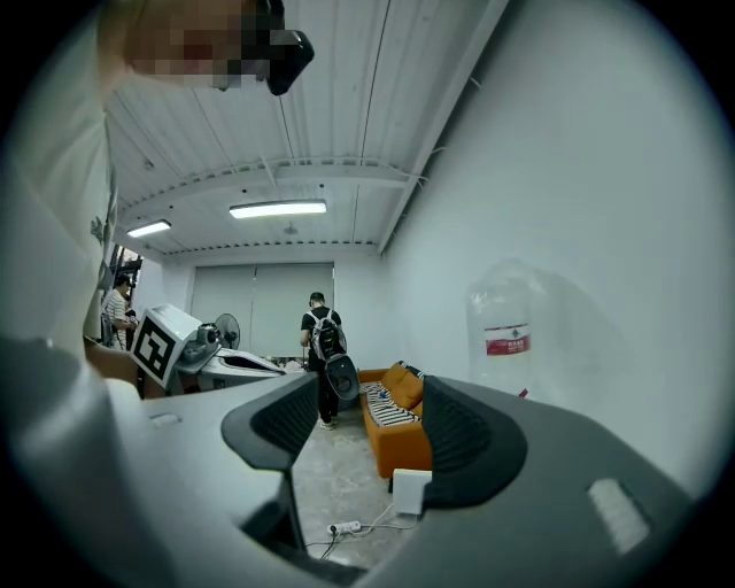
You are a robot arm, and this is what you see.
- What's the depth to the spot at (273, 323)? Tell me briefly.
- The distance between the lens and the spot at (273, 323) is 330 centimeters.
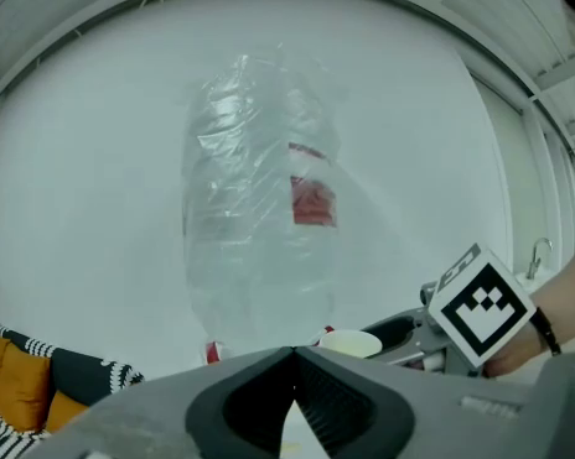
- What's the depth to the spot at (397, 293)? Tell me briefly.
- The distance between the lens and the spot at (397, 293) is 59 centimeters.
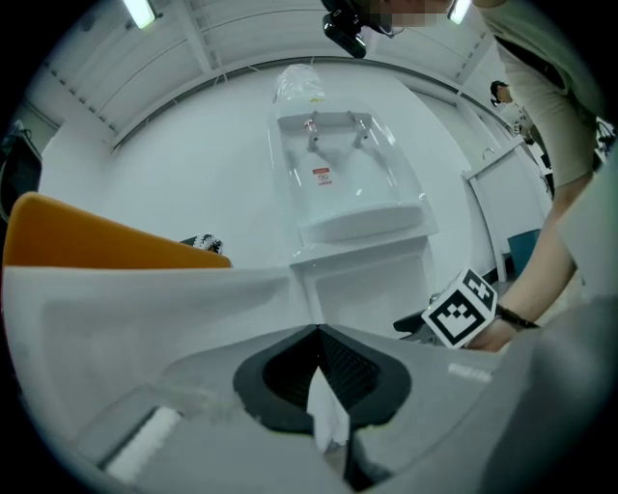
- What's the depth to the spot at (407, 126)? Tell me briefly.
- The distance between the lens and the spot at (407, 126) is 78 centimeters.
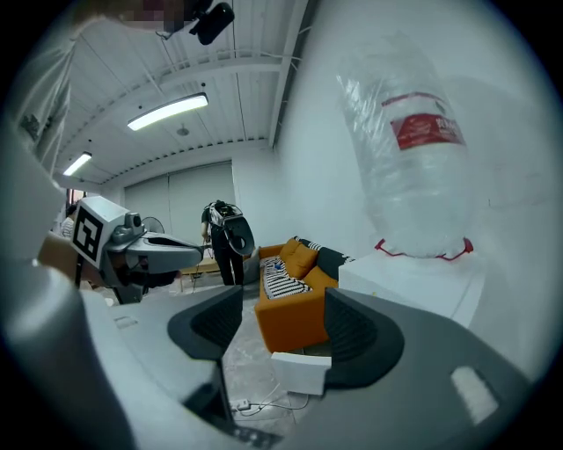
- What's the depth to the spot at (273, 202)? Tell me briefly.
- The distance between the lens and the spot at (273, 202) is 288 centimeters.
